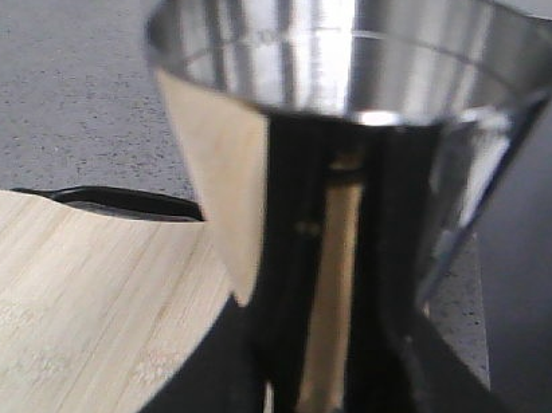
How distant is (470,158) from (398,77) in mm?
42

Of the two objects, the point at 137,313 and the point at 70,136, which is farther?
the point at 70,136

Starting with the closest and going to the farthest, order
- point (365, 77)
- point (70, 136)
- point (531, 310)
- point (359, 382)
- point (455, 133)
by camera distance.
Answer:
1. point (455, 133)
2. point (359, 382)
3. point (365, 77)
4. point (70, 136)
5. point (531, 310)

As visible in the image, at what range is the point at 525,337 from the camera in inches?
34.59

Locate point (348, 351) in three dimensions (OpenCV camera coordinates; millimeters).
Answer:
(9, 17, 80)

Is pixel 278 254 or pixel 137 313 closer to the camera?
pixel 278 254

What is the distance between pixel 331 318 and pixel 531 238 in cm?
78.1

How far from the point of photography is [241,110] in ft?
0.199

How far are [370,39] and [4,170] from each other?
0.307 meters

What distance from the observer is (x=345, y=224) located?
6.5cm

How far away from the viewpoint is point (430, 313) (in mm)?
288

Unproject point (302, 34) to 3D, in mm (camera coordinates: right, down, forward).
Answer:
(4, -26, 98)

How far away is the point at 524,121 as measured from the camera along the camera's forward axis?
6.8 centimetres

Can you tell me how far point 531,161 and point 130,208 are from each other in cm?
54.8

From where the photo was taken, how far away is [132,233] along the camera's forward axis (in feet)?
0.968

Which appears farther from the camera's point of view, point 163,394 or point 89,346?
point 89,346

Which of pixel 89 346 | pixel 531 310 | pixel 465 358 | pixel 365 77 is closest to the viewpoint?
pixel 365 77

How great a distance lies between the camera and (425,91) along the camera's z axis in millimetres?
104

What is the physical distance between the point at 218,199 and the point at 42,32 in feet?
1.661

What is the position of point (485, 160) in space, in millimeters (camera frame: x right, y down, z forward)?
(21, -5, 67)

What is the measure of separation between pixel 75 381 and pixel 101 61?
31.5 cm

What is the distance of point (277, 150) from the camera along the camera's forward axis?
61mm

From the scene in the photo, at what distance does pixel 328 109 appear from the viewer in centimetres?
10.3
